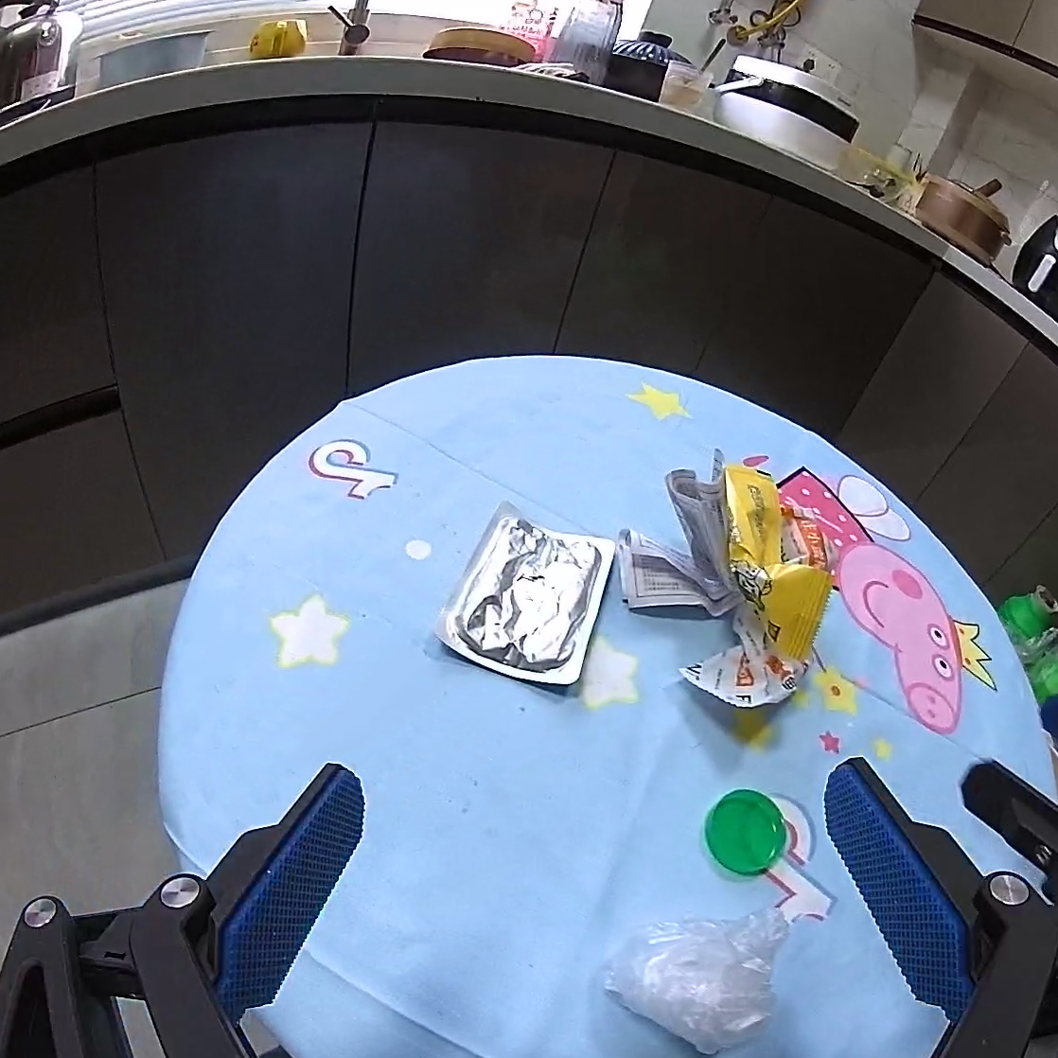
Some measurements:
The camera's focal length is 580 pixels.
Looking at the picture, would you say the green cap seen at (744,836) is left or right of the flattened foil tray seen at (529,597)?
right

Assuming the flattened foil tray seen at (529,597) stays put, should the green cap seen at (744,836) be carried down or up in the picture to reach it?
up

Quick one: the flattened foil tray seen at (529,597) wider than 40 millimetres? Yes or no?
yes

